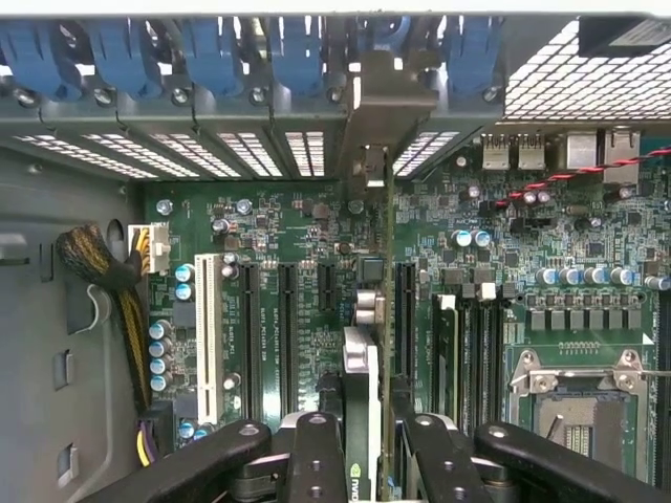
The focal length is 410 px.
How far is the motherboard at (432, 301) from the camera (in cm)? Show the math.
Actual size ≈ 27.3 cm
Edge pixels: (149, 280), (658, 319)
Size in pixels = √((658 − 149)² + (319 − 280)²) = 510 px
Depth = focal length × actual size / size in pixels = 410 × 27.3 / 510 = 21.9 cm
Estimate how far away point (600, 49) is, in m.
0.089
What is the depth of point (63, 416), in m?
0.160
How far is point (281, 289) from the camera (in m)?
0.216
